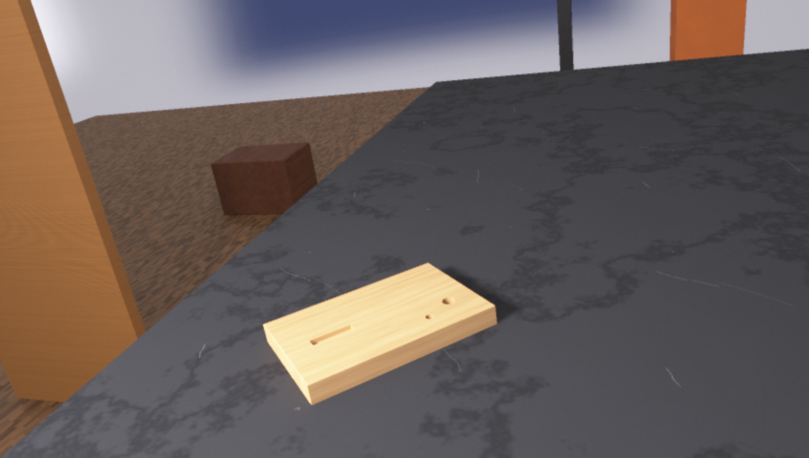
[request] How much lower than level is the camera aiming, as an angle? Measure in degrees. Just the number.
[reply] 23
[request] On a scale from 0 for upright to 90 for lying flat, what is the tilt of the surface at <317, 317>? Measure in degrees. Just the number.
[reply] 90
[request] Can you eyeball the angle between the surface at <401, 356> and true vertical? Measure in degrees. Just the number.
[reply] 0
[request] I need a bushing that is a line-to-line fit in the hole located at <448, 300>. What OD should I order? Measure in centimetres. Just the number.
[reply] 0.9
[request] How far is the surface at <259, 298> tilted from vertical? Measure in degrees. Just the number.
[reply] 90
